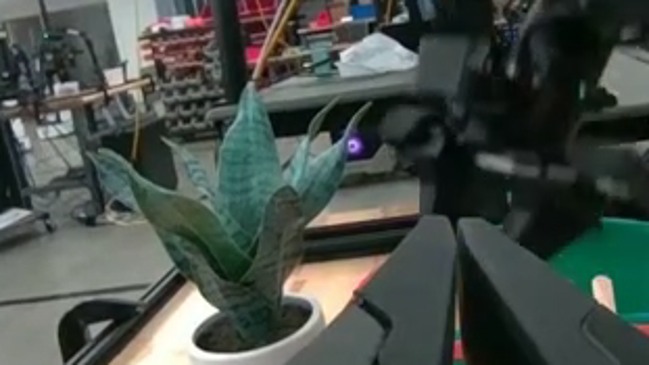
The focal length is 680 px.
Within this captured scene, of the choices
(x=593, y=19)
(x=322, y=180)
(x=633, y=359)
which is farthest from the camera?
(x=322, y=180)

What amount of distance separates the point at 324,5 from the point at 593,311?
4.246m

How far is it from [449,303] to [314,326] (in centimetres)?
42.5

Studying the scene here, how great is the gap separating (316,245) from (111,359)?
28.6 cm

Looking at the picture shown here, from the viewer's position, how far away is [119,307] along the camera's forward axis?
2.368 ft

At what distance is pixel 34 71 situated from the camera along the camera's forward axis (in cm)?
453.8

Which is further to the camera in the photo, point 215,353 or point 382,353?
point 215,353

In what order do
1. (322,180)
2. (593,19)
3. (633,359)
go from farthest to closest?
(322,180)
(593,19)
(633,359)

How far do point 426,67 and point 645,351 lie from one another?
355 millimetres

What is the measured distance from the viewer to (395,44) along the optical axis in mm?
1318

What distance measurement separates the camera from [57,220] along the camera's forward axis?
4.335 m

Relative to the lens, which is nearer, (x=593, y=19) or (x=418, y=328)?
(x=418, y=328)

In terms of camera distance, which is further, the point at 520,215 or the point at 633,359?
the point at 520,215

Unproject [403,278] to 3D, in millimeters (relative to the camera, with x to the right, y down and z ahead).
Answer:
(10, 11, 81)

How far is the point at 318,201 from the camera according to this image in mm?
481

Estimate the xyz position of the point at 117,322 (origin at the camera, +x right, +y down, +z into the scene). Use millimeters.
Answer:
(-204, 139, 715)

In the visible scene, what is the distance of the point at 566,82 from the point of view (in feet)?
1.123

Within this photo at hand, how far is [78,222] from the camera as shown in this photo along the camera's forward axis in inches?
166.56

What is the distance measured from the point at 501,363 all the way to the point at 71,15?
5.275m

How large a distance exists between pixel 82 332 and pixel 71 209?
3851mm

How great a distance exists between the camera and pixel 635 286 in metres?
0.488

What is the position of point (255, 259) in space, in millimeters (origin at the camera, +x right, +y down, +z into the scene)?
(-45, 52, 476)

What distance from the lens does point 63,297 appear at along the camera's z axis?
3134 mm
